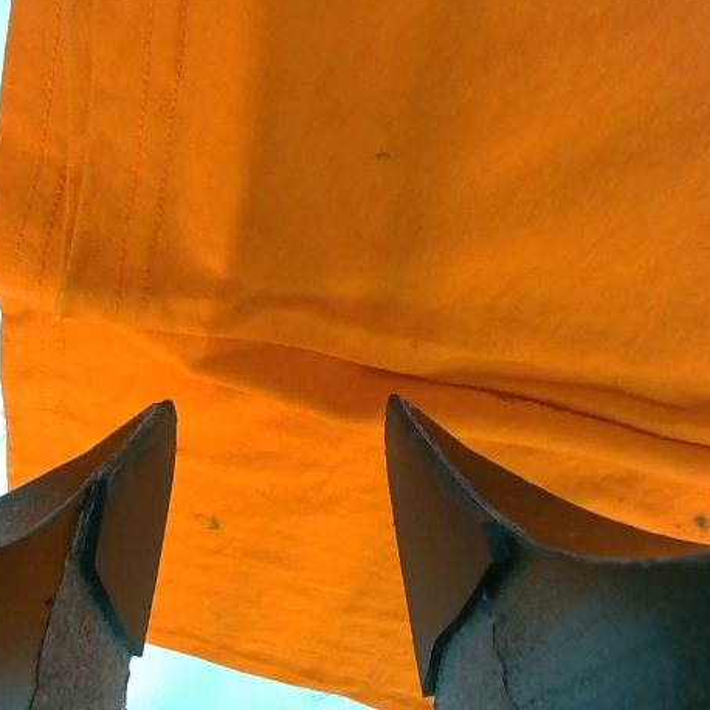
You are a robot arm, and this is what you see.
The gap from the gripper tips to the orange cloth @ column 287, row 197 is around 0.056 metres.
